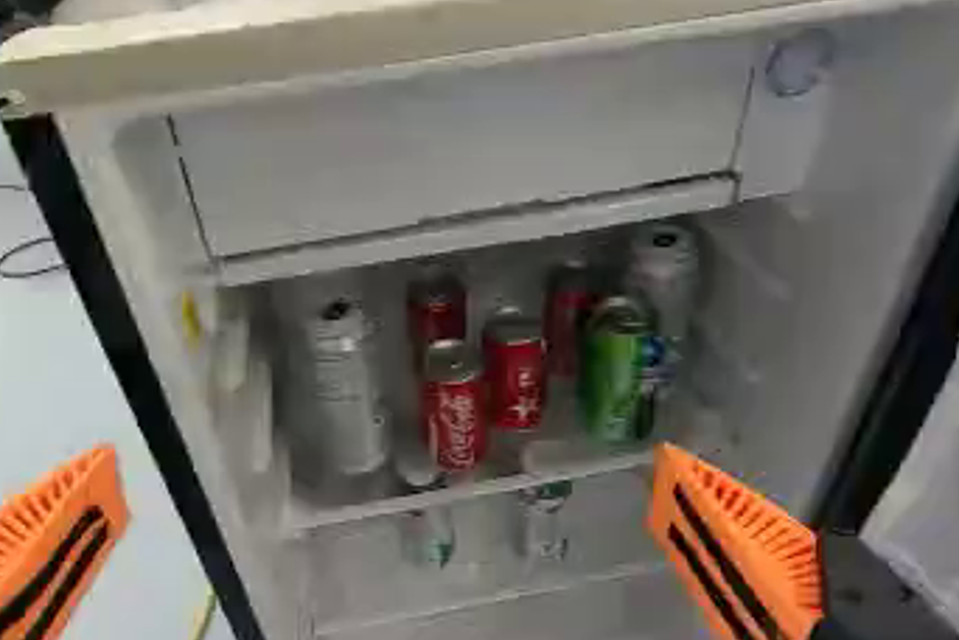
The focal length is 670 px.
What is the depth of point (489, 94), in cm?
35.8
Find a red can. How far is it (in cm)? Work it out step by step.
Location: (452, 363)
Endpoints: (455, 341), (455, 470)
Apparent size = 470 - 341 = 129 px
True size ≈ 11.1 cm
Distance from the camera = focal length × true size / apparent size = 670 × 11.1 / 129 = 57.7 cm
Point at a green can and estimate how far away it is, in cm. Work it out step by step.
Location: (621, 332)
Endpoints: (616, 296), (616, 442)
Apparent size = 442 - 296 = 146 px
True size ≈ 12.5 cm
Distance from the camera = focal length × true size / apparent size = 670 × 12.5 / 146 = 57.4 cm
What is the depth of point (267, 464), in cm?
51.2
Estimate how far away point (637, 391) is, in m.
0.543
